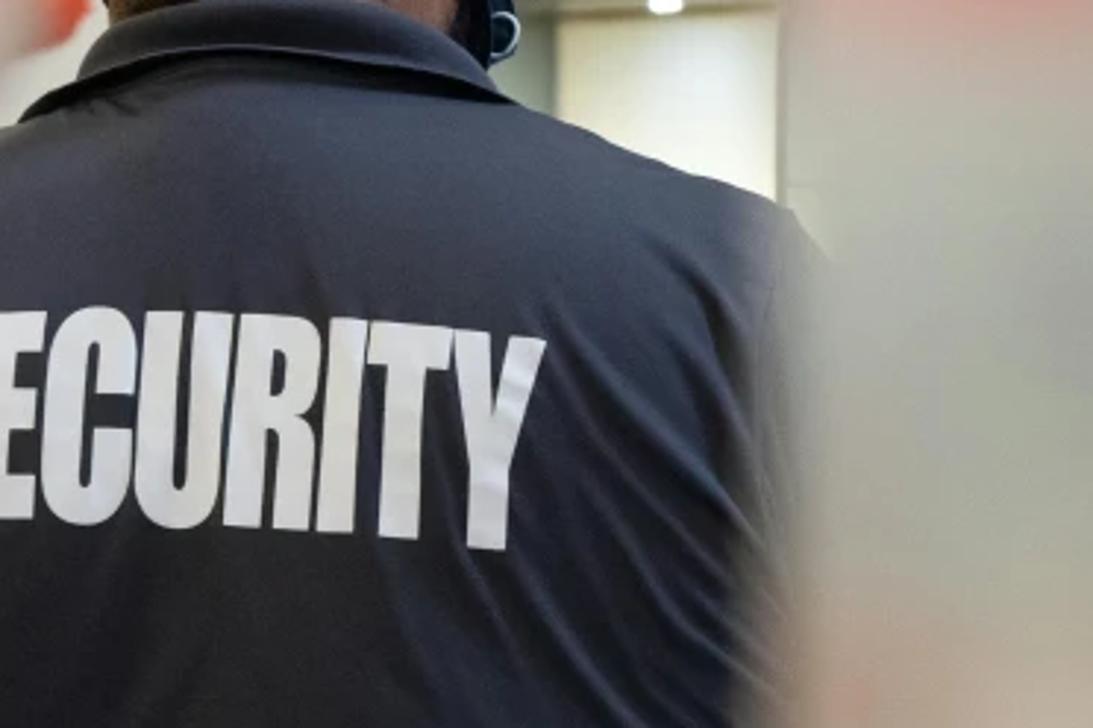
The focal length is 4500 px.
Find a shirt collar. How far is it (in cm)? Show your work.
Position in the image: (283, 39)
Edge pixels: (24, 115), (459, 45)
Size in the image = √((459 - 24)² + (115 - 45)²) = 441 px
Actual size ≈ 19.9 cm
Distance = focal length · actual size / size in the image = 4500 · 19.9 / 441 = 203.1 cm
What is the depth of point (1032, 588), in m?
1.003
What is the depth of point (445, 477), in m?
1.900
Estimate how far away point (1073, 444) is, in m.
1.001
